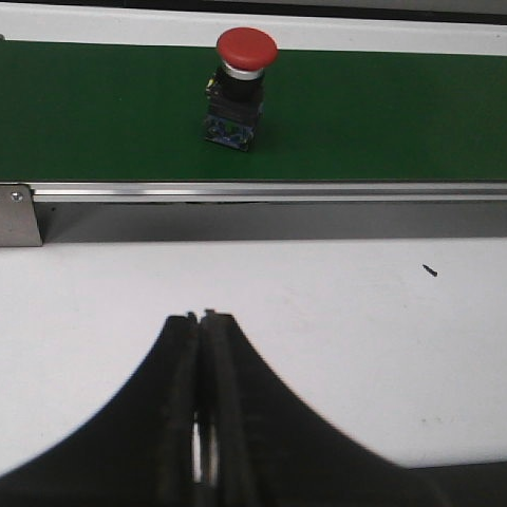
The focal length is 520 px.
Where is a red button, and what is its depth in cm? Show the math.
Pixel: (245, 48)
Opposite edges: (217, 49), (277, 49)
Size in pixels = 277 − 217 = 60 px
Physical size ≈ 3.7 cm
Depth = focal length × physical size ÷ size in pixels = 520 × 3.7 ÷ 60 = 32.1 cm
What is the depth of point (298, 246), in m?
0.41
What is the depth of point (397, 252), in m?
0.42
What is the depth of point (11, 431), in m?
0.31
